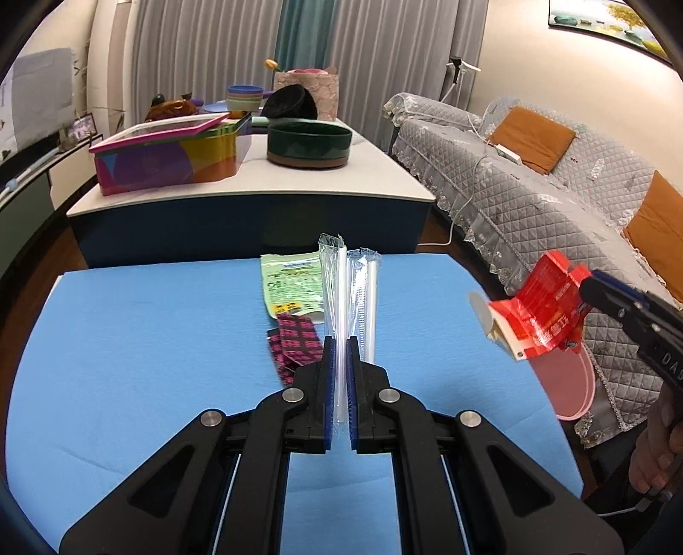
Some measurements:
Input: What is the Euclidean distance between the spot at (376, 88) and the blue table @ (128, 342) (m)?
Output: 2.224 meters
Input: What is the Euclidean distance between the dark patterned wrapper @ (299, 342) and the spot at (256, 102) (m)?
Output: 0.734 meters
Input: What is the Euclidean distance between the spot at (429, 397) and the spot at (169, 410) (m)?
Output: 0.254 meters
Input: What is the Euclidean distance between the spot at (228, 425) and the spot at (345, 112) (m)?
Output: 2.219 meters
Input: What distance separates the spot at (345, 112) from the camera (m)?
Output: 1.804 meters
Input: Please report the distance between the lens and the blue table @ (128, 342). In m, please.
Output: 0.220 meters
